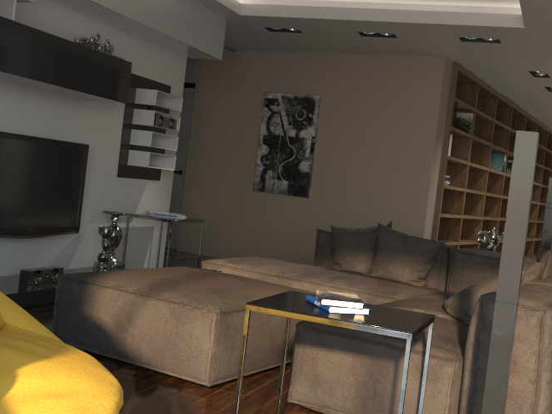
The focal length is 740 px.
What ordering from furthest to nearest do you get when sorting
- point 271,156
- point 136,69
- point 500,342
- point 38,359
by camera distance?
point 271,156 → point 136,69 → point 500,342 → point 38,359

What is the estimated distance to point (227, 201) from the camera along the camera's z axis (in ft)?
29.2

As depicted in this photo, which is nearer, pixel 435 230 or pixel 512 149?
pixel 435 230

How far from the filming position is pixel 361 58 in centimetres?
804

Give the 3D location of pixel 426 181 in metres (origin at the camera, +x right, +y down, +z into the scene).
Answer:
(1.57, -0.27, 7.61)

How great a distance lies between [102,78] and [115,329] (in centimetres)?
238

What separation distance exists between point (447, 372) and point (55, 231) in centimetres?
353

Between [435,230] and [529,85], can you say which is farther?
[529,85]

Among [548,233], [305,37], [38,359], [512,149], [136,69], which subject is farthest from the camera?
[512,149]

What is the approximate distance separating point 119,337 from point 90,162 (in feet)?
8.84

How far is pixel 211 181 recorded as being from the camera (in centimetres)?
902

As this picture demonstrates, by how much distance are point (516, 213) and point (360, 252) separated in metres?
2.78

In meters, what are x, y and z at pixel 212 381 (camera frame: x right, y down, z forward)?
(-0.29, 0.81, 3.43)

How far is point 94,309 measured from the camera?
12.3 ft

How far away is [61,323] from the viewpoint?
389 centimetres

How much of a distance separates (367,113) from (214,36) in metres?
1.98

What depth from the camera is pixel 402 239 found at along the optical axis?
505 centimetres

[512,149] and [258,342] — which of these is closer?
[258,342]

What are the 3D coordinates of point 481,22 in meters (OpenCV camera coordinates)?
(1.72, -1.55, 6.06)

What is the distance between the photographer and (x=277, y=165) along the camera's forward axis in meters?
8.52

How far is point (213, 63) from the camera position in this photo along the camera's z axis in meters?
9.06

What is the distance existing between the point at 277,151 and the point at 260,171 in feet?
1.04

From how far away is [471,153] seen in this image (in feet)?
31.3
